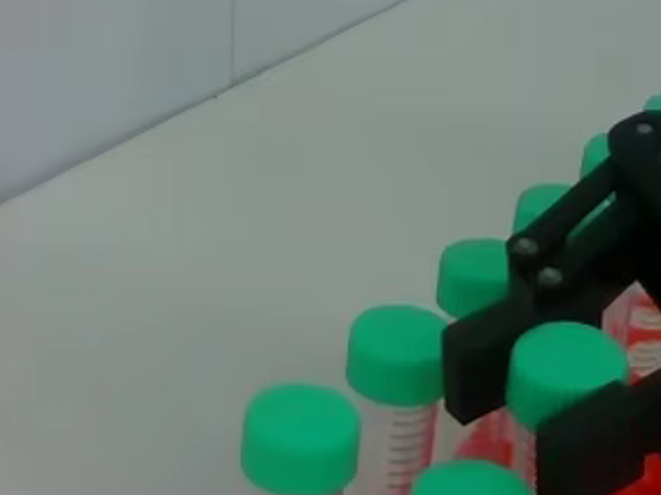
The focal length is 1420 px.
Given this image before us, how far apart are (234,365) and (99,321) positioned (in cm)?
5.2

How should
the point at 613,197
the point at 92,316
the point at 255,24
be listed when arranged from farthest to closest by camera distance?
1. the point at 255,24
2. the point at 92,316
3. the point at 613,197

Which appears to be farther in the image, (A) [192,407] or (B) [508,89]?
(B) [508,89]

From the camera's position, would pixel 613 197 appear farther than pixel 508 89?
No

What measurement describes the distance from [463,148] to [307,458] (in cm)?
41.3

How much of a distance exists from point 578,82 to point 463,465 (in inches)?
19.90

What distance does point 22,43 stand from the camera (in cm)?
54.3

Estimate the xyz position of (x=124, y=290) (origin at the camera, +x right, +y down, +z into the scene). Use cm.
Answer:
(-7.3, 1.5, 50.4)

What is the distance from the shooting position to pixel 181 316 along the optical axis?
0.493 m

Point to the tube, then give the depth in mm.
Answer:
(566, 377), 239 mm

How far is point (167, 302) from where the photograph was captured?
1.640 feet

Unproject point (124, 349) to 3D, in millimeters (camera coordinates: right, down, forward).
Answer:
(-68, 34, 473)

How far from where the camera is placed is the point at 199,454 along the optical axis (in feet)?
1.395

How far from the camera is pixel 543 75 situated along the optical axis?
0.715 meters

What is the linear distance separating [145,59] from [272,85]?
8.5 centimetres

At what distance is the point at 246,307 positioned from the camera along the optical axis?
1.642 ft

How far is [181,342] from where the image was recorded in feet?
1.568

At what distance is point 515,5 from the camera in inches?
31.69
